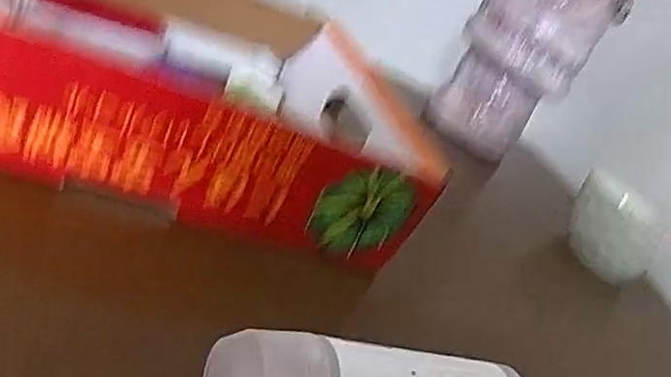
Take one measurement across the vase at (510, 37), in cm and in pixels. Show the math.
Real size ≈ 12.7 cm
Endpoints: (476, 11), (570, 84)
Size in pixels = sqrt((570 - 476)^2 + (84 - 11)^2) = 119 px
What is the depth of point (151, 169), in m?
0.33
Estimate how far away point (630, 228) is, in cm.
63.8
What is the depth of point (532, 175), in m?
0.83
